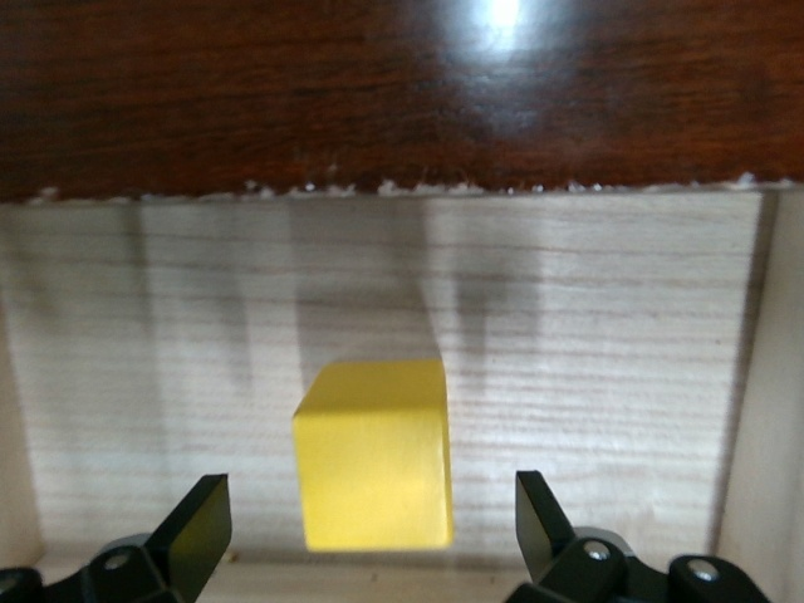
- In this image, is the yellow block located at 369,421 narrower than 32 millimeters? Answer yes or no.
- no
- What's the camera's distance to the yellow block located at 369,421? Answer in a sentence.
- The yellow block located at 369,421 is at a depth of 15.1 centimeters.
